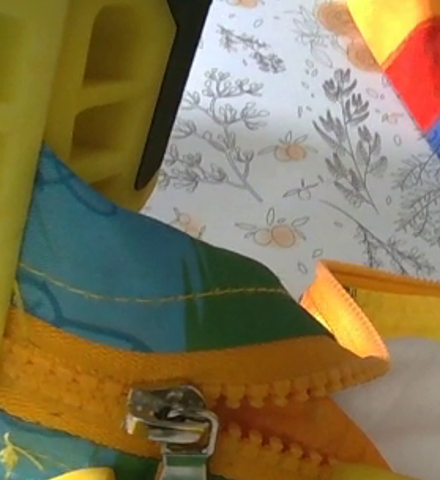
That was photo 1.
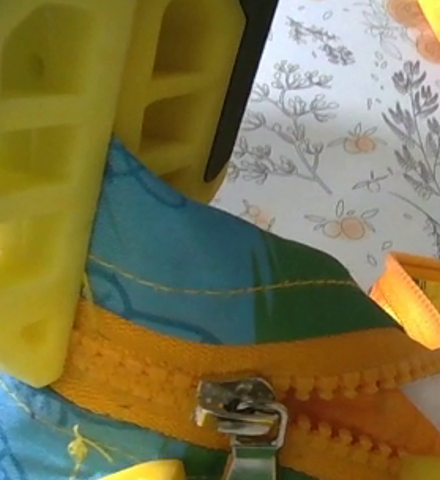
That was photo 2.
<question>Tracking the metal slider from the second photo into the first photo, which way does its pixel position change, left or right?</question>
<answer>left</answer>
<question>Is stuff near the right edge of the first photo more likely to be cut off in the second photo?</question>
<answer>yes</answer>
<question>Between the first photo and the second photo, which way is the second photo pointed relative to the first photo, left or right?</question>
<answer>left</answer>
